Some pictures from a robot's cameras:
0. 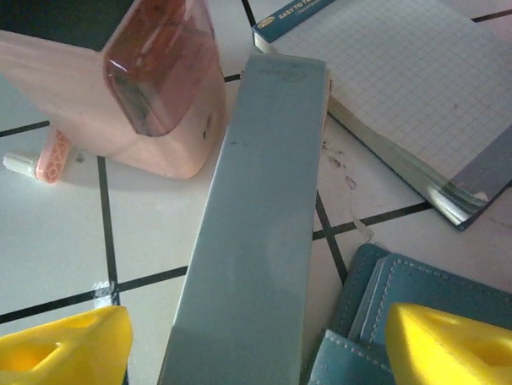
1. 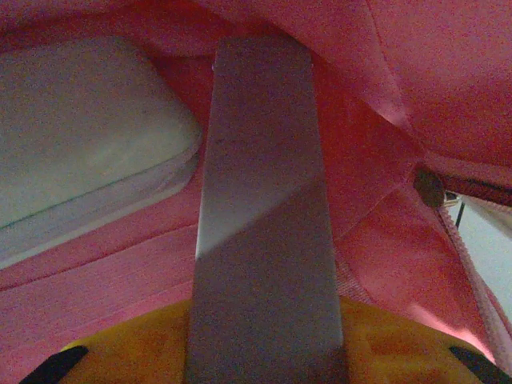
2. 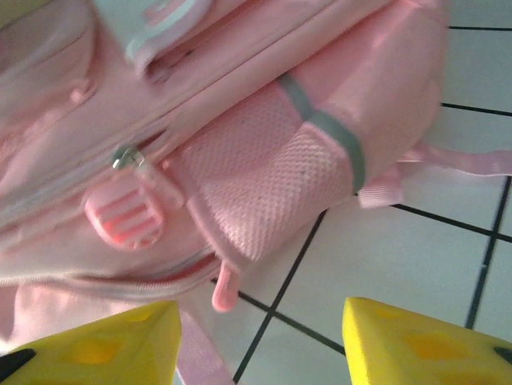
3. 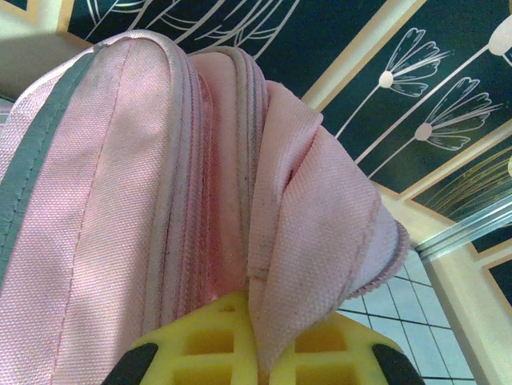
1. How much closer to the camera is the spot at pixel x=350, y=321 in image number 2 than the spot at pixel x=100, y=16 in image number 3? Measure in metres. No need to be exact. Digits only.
0.28
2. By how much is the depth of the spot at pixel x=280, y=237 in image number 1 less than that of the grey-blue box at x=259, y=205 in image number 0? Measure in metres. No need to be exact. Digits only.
0.02
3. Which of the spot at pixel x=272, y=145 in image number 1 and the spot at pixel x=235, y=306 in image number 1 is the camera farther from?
spot at pixel x=272, y=145 in image number 1
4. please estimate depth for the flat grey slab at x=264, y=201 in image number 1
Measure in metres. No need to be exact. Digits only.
0.09
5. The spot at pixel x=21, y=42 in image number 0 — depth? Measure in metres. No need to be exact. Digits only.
0.10
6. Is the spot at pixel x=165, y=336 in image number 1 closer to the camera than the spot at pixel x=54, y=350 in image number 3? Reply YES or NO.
YES.
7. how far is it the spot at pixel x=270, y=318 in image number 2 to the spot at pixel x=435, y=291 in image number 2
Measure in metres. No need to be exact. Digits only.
0.10
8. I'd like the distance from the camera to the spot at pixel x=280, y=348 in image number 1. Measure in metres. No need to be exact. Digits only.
0.07
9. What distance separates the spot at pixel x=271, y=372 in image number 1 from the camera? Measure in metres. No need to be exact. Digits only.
0.07
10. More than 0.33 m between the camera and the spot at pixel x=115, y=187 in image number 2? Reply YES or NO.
NO.
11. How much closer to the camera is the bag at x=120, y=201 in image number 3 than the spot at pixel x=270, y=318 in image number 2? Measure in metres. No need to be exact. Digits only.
0.09
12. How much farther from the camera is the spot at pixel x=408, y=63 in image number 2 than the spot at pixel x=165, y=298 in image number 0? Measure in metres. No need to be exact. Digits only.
0.03
